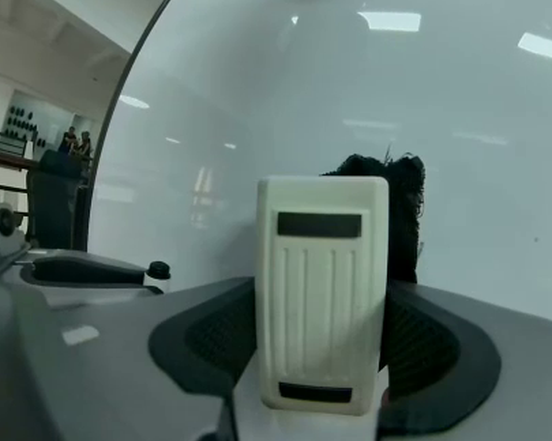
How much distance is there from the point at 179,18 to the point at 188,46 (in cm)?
8.9

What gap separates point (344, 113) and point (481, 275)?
0.127m

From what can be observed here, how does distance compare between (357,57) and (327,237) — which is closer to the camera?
(327,237)

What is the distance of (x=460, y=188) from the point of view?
0.270 feet

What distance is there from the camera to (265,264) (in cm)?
8.4

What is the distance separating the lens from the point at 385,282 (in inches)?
2.95

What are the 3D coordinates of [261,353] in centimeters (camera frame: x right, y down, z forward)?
(-0.9, 6.0, 9.0)

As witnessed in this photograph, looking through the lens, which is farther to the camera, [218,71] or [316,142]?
[218,71]

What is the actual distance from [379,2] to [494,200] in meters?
0.168

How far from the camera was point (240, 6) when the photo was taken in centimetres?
14.7

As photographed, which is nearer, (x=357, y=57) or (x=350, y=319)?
(x=350, y=319)

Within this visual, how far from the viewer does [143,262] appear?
0.197m

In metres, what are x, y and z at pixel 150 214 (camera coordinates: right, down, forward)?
(-0.119, -0.002, 0.190)

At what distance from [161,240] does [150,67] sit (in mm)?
215

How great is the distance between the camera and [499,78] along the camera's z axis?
0.060 metres

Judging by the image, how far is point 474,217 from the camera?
80 mm

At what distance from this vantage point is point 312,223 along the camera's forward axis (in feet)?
0.258
